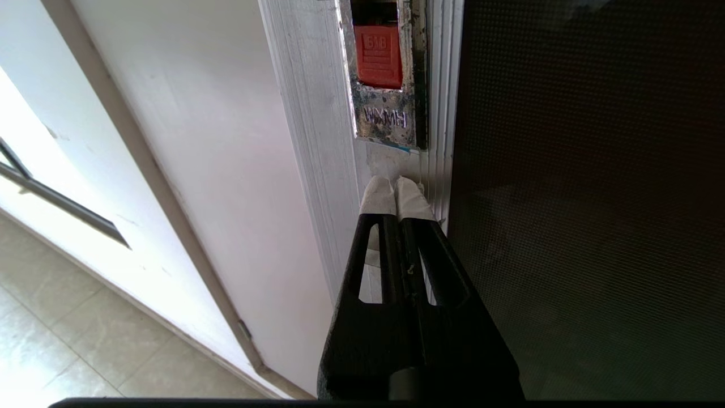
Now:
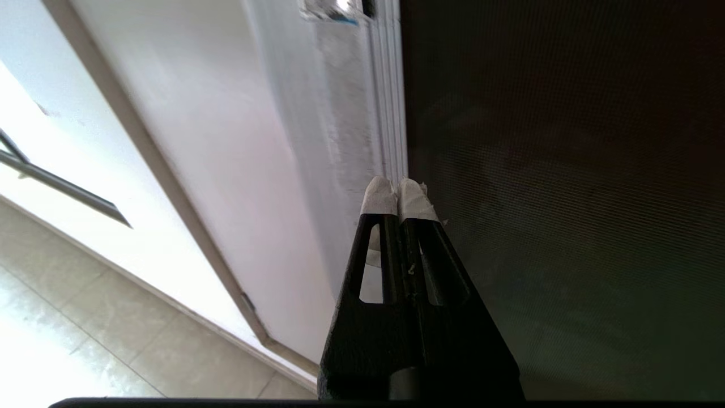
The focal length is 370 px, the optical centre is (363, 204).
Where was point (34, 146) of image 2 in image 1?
[39, 164]
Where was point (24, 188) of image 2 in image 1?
[24, 203]
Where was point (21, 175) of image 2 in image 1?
[22, 191]
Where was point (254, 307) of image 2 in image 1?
[250, 335]
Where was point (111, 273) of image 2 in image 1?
[106, 291]
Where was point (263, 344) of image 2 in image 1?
[257, 372]
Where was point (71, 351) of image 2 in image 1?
[59, 373]
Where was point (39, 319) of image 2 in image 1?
[29, 338]
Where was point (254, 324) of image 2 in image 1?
[249, 352]
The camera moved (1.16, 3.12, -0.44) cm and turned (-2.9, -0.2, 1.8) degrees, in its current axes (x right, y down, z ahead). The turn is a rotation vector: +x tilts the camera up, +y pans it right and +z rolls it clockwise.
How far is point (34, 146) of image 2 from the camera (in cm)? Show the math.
Match in image 1: (39, 164)
Lens distortion: small
With the camera's turn undone = (39, 164) rotated by (2.9, 0.2, -1.8) degrees = (38, 155)
Parallax in y = 155 − 146 = 9 px, too small to triangulate
Estimated depth ≈ 152.8 cm
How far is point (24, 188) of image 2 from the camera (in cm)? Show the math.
Match in image 1: (24, 203)
Lens distortion: small
With the camera's turn undone = (24, 203) rotated by (2.9, 0.2, -1.8) degrees = (26, 195)
Parallax in y = 195 − 188 = 7 px, too small to triangulate
Estimated depth ≈ 192.2 cm
